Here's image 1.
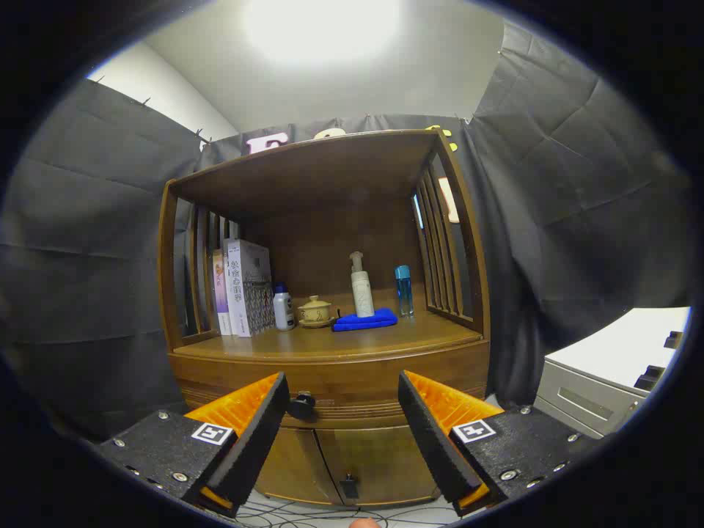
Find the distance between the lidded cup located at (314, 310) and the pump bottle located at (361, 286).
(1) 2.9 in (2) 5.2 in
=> 2
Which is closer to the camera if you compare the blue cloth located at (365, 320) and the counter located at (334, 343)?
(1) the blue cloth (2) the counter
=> 2
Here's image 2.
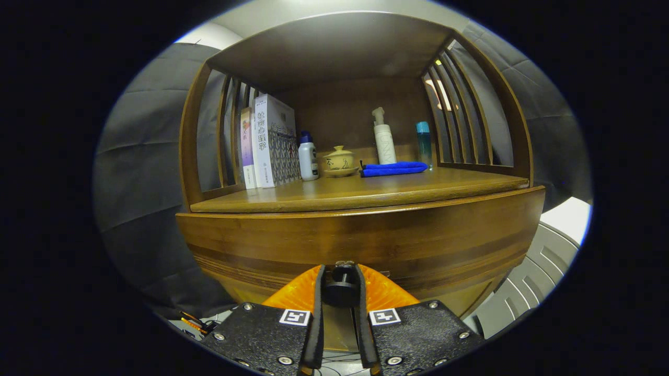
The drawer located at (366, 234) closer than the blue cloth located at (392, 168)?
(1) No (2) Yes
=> 2
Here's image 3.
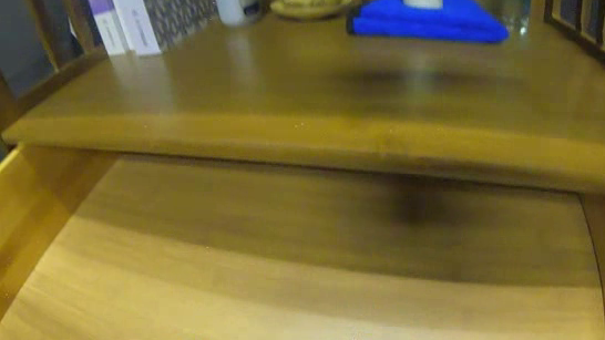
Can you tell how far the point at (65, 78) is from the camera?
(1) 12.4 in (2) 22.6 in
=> 1
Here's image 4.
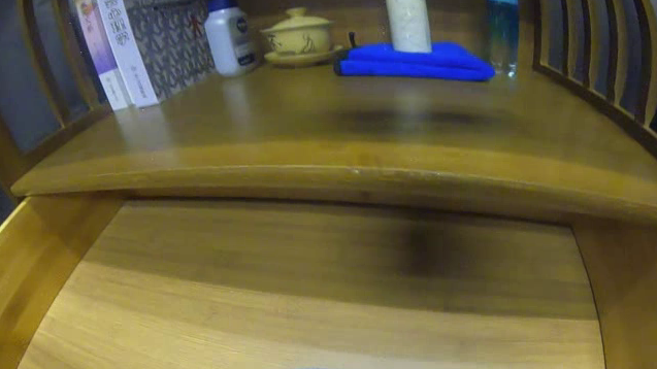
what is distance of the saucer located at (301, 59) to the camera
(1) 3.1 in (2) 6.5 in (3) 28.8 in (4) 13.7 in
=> 4
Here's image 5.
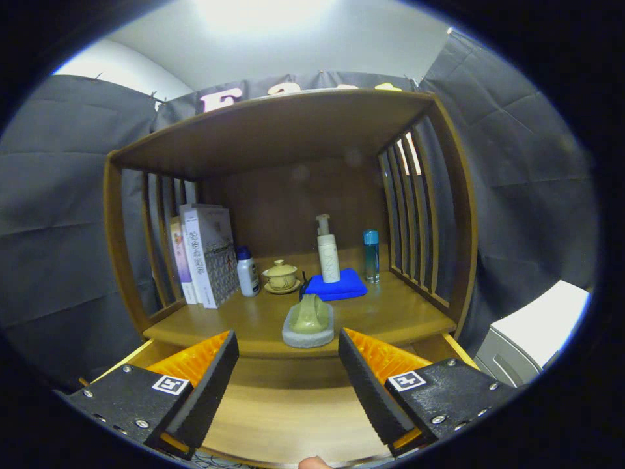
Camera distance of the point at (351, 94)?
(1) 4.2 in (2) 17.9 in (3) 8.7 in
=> 3
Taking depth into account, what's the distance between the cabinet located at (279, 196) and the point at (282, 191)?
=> 0.6 in
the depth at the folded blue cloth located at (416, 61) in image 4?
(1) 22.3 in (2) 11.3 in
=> 2
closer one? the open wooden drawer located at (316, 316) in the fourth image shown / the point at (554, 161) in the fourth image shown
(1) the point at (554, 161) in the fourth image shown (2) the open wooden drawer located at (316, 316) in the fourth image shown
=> 1
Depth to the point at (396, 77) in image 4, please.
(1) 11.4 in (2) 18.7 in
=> 1
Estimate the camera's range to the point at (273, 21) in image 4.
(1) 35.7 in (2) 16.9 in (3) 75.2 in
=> 2
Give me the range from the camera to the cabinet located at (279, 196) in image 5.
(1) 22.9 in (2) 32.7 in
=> 1
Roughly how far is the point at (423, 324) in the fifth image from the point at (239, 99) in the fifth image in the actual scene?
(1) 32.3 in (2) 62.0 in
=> 2
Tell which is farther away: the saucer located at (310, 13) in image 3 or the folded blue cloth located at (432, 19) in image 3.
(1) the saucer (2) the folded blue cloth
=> 1
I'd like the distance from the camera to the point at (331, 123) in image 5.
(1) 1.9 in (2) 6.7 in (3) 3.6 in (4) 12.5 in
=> 4
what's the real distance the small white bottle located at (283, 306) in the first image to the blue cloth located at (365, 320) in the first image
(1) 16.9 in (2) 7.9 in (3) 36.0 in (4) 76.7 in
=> 2
